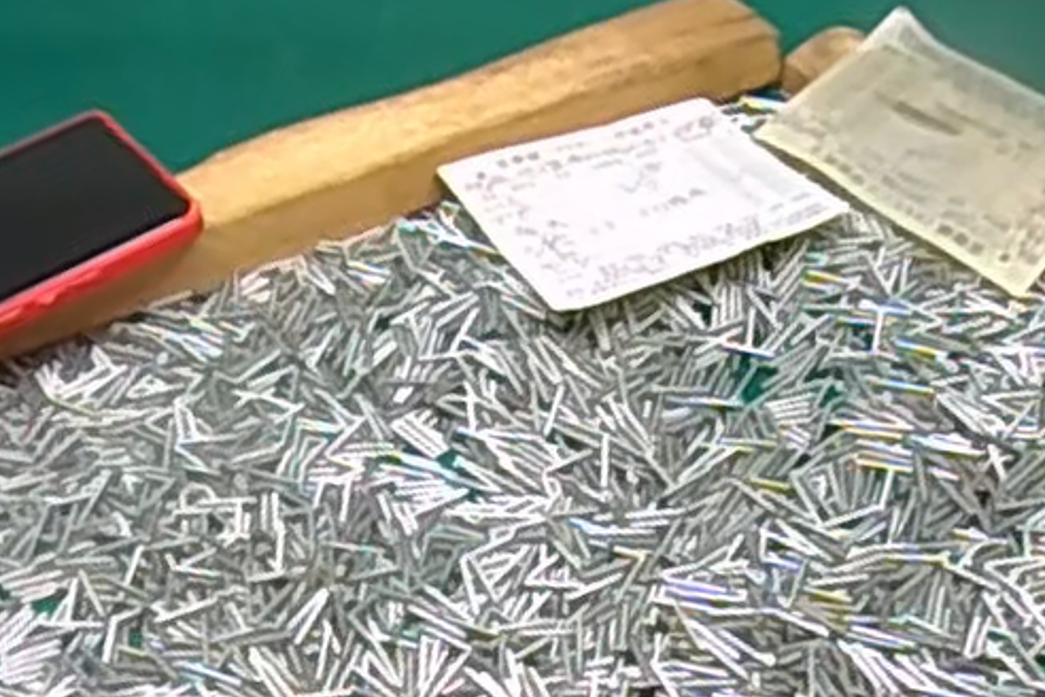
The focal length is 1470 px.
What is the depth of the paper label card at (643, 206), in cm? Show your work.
Endpoints: (440, 170), (848, 208)
Real size ~ 13.9 cm
Size in pixels = sqrt((848 - 440)**2 + (208 - 170)**2) = 410 px
Distance from the camera = focal length * real size / size in pixels = 1470 * 13.9 / 410 = 49.8 cm
